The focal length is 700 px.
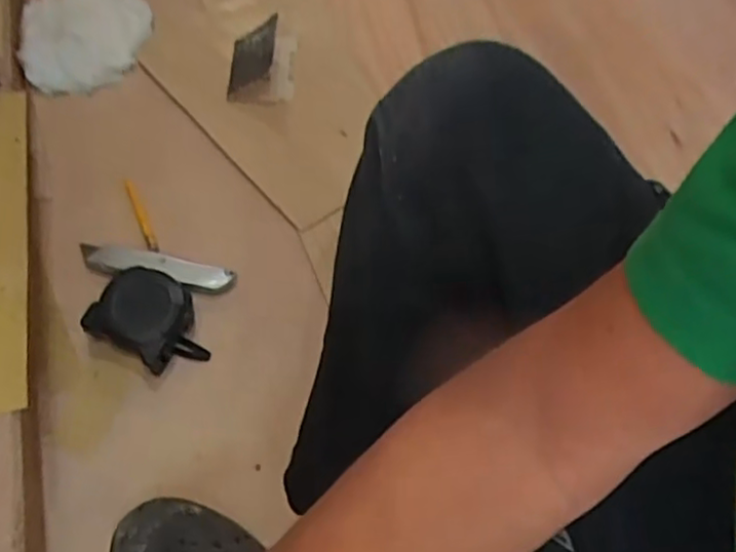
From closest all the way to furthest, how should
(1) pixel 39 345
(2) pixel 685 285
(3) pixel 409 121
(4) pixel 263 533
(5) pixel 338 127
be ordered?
1. (2) pixel 685 285
2. (3) pixel 409 121
3. (4) pixel 263 533
4. (1) pixel 39 345
5. (5) pixel 338 127

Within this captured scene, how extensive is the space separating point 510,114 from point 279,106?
461 mm

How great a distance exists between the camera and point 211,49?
87.5 centimetres

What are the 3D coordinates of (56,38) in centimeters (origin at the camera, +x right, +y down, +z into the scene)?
(-37.3, -28.5, 84.5)

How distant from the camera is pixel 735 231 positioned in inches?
8.77

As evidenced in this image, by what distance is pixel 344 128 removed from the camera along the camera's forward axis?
0.811 meters

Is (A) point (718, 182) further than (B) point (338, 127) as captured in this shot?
No

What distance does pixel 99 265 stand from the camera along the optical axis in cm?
69.9

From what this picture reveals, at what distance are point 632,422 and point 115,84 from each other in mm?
766

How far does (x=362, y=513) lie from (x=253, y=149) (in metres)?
0.613

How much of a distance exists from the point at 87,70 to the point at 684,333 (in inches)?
31.88

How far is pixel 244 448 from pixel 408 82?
0.349 m

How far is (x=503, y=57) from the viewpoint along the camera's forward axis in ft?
1.433

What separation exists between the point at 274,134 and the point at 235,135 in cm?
4.7

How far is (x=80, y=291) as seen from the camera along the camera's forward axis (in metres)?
0.696

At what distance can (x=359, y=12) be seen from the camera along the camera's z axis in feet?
2.614

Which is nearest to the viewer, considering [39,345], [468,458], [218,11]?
[468,458]

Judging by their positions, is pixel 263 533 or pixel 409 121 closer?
pixel 409 121

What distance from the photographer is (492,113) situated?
0.441 m

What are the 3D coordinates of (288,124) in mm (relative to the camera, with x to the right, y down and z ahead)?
(-95, -182, 845)

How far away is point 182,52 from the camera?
85.5 centimetres

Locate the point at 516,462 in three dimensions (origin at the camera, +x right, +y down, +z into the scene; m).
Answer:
(0.061, 0.076, 0.289)

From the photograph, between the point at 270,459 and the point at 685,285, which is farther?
the point at 270,459
